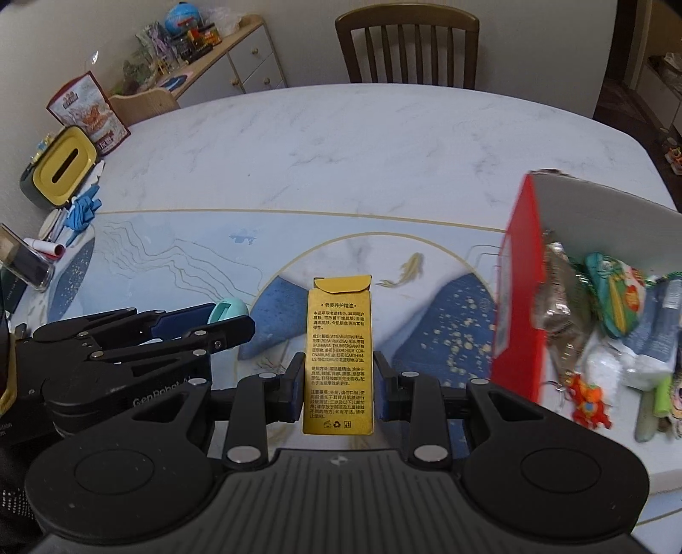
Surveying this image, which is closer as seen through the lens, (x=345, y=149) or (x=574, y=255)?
(x=574, y=255)

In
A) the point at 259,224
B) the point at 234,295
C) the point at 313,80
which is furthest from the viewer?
the point at 313,80

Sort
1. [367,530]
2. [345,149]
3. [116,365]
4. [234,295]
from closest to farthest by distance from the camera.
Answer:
[367,530] < [116,365] < [234,295] < [345,149]

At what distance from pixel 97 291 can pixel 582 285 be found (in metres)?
0.597

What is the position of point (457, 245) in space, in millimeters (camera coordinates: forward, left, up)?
(300, -119, 39)

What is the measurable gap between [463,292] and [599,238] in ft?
0.475

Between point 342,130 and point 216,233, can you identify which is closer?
point 216,233

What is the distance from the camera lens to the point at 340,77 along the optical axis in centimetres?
107.3

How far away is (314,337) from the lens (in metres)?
0.132

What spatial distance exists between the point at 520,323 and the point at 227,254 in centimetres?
30.5

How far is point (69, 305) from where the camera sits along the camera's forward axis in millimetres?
384

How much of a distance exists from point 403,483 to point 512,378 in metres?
0.159

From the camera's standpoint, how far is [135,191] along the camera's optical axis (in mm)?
478

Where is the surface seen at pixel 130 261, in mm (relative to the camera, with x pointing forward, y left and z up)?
(390, 299, 33)

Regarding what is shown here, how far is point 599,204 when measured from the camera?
0.186 metres

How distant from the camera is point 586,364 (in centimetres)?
19.7

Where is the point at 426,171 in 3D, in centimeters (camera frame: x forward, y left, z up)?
(35.4, -10.5, 13.5)

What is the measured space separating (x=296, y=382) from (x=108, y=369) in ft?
0.312

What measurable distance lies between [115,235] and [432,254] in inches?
18.89

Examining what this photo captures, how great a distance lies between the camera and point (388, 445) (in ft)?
0.734

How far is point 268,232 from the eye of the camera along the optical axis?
0.354 meters

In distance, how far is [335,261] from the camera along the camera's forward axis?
0.319 meters

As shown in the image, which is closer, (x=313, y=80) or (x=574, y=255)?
(x=574, y=255)
